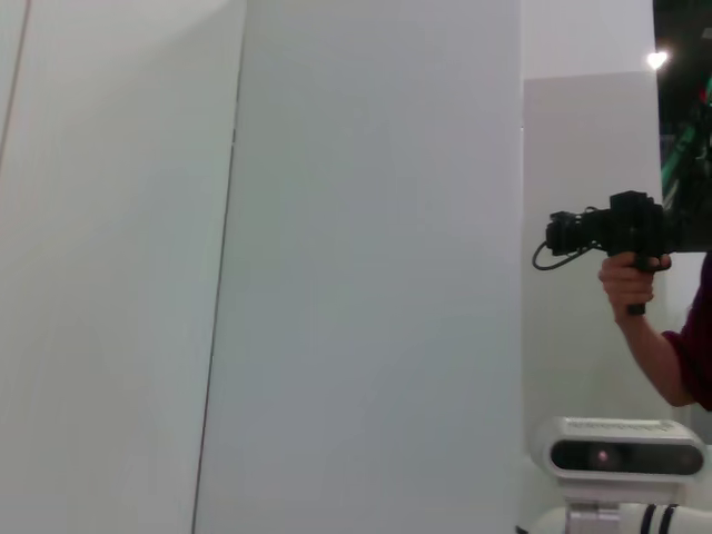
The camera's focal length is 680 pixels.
d(the point at [314, 82], the point at [164, 245]) (millimeters):
320
the point at [590, 79]/the point at [458, 156] farther from lens:
point at [590, 79]
the point at [535, 196] depth (from camera) (millimeters):
1859
sensor-to-point at [314, 82] distance (millimeters):
918
farther one between the point at [121, 401] and the point at [316, 257]:
point at [316, 257]
